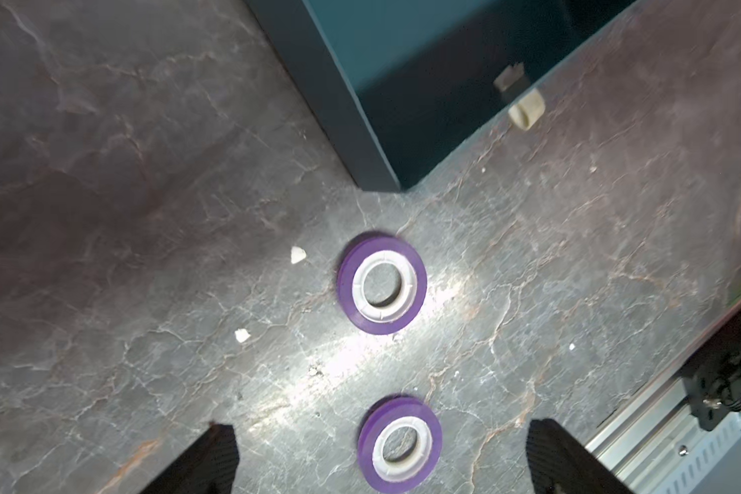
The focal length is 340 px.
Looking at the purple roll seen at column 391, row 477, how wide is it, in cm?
Maybe 5.4cm.
